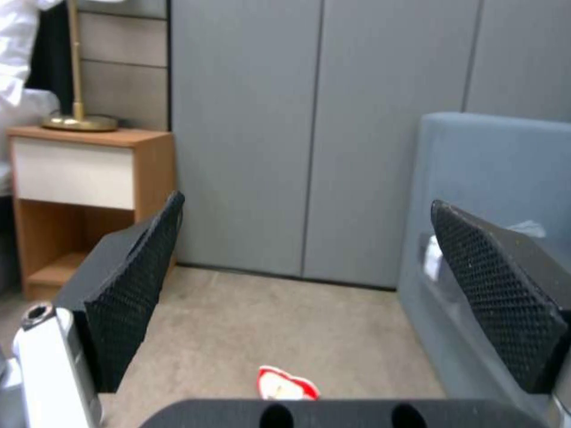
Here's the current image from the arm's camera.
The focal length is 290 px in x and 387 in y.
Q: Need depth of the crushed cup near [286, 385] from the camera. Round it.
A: 70 cm.
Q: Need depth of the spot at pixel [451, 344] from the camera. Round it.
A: 77 cm.
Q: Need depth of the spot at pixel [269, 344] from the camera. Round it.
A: 89 cm.
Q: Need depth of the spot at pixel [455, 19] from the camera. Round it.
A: 103 cm.
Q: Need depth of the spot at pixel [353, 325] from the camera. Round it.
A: 101 cm.
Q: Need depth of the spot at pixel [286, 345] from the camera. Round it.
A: 89 cm.
